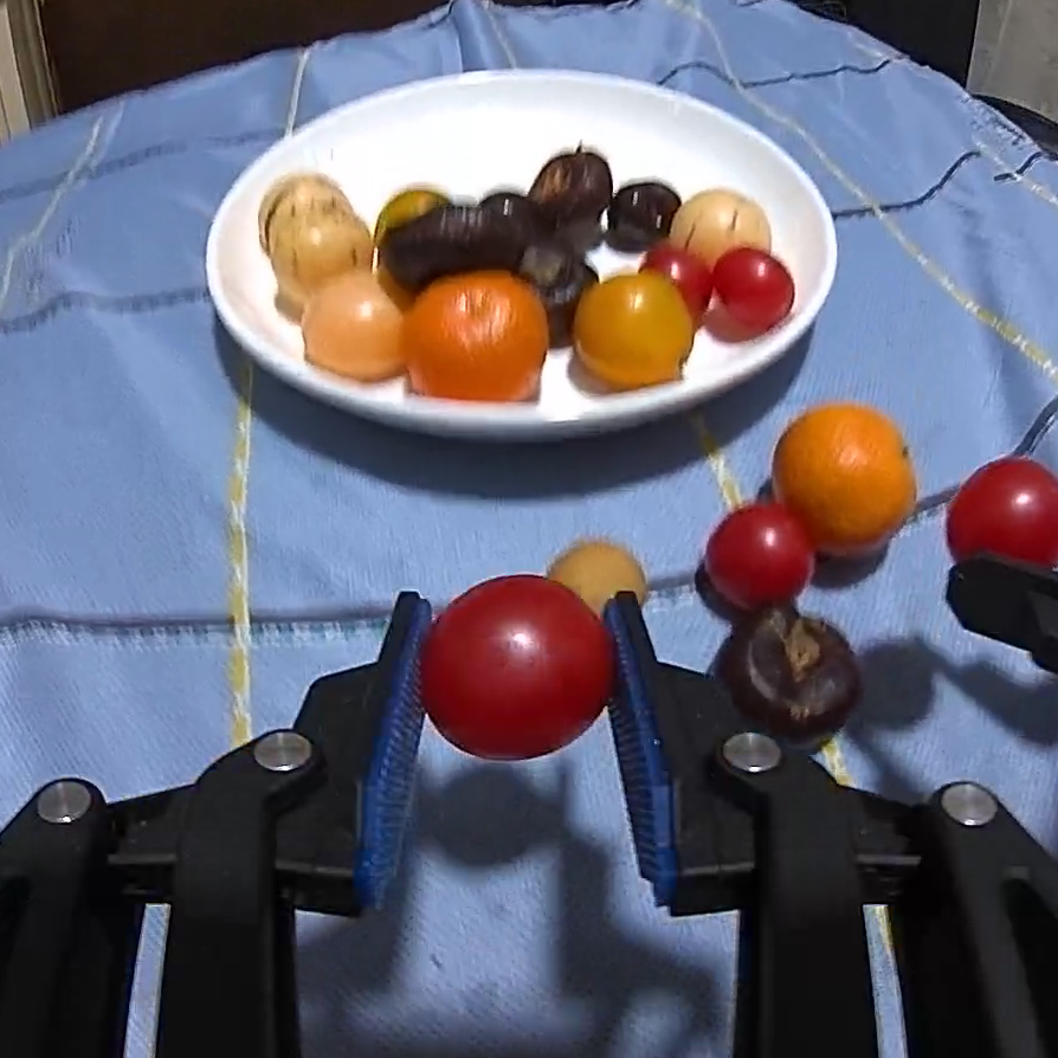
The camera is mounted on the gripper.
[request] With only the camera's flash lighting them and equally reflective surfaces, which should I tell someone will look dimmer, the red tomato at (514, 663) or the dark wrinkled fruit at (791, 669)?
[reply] The dark wrinkled fruit.
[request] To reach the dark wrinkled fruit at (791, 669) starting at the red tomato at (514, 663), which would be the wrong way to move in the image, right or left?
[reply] Left.
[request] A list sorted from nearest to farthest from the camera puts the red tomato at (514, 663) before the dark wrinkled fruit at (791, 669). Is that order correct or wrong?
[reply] Correct.
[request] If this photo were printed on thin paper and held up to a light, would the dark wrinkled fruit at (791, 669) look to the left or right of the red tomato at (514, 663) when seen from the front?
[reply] Right.
